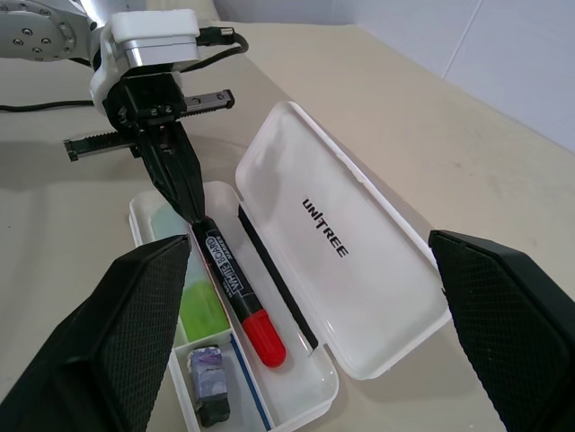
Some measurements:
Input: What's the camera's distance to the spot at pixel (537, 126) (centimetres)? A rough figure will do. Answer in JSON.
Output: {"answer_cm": 55}
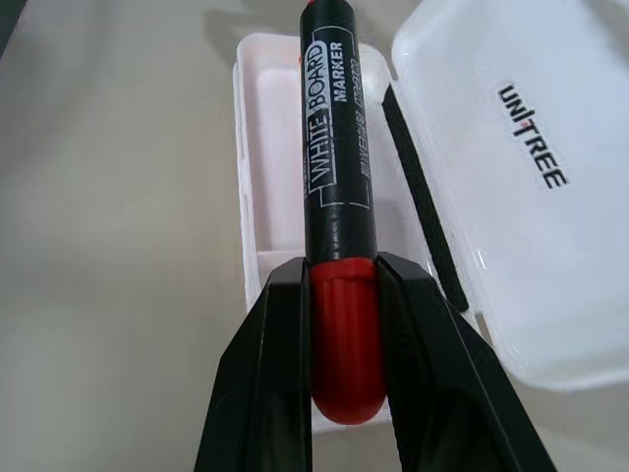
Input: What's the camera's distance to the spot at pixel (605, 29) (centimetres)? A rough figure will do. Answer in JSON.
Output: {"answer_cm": 13}
